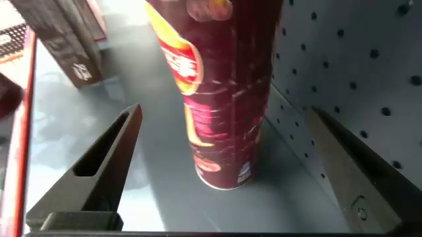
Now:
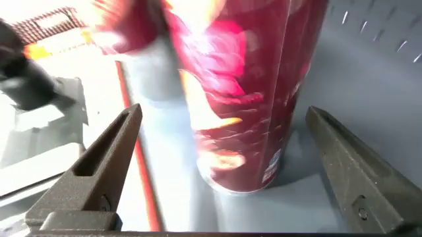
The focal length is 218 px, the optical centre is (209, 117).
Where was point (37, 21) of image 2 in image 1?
out of view
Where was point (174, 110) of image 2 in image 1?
hidden
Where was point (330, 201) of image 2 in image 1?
out of view
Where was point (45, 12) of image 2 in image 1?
out of view
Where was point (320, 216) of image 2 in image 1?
out of view
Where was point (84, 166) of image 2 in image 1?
on the gripper
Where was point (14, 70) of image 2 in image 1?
out of view
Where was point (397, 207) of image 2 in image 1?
on the gripper
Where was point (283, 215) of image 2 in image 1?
out of view
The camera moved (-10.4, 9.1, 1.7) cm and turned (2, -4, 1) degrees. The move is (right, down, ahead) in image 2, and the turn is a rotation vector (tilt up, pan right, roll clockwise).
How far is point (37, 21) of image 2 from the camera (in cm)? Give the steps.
Same point in image 1: out of view, so can't triangulate
Depth by eye ≈ 61.0 cm
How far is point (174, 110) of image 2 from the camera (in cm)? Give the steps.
Same point in image 1: hidden, so can't triangulate
Depth by eye ≈ 23.5 cm
